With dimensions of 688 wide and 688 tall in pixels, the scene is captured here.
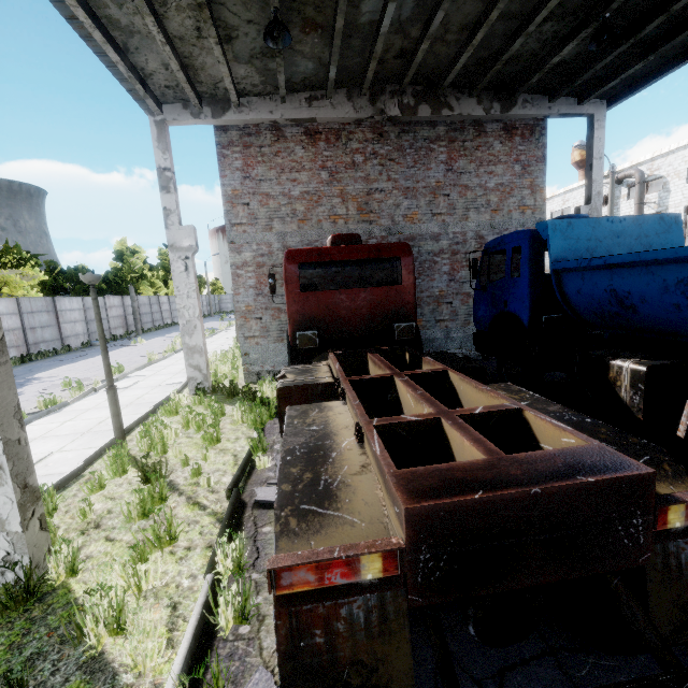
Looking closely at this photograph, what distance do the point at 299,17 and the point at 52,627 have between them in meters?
10.1

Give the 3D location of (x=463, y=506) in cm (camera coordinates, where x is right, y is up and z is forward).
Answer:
(61, -82, 174)

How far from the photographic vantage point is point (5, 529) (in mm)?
3457

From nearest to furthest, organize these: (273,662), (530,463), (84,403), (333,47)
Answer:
(530,463), (273,662), (333,47), (84,403)

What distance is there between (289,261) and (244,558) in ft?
17.5

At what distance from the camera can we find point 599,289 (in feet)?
18.2

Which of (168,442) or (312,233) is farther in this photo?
(312,233)

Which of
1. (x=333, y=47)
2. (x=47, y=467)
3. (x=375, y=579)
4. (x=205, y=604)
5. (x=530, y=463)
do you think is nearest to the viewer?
(x=375, y=579)

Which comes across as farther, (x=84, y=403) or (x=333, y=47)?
(x=84, y=403)

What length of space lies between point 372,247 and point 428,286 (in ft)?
15.5

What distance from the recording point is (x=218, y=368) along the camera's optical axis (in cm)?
1271

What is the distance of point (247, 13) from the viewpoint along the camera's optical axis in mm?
6734

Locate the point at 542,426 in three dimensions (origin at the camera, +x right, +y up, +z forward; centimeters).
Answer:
(152, -63, 264)

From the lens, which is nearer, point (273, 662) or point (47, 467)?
point (273, 662)

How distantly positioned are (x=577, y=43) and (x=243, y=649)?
1295cm

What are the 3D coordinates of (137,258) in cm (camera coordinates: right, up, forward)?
(-2459, 1015, 4088)

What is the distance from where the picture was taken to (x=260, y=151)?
34.0 ft

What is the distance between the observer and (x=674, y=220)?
664 centimetres

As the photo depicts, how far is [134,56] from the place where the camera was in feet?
24.3

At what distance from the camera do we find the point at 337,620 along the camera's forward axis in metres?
1.77

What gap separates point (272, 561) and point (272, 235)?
1025 centimetres

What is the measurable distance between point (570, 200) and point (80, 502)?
142ft

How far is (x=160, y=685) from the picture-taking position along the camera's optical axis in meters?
2.51
